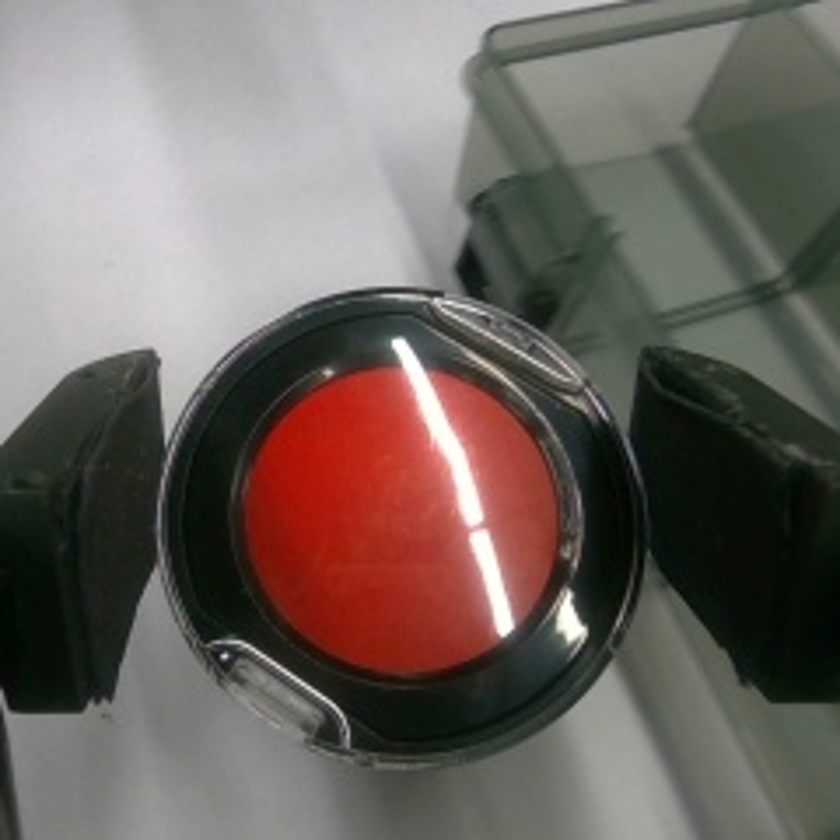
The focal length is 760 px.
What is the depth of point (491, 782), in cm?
12.1
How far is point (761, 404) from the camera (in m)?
0.081
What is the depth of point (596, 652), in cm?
8.1
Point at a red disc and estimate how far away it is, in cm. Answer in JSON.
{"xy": [400, 502], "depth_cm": 8.5}
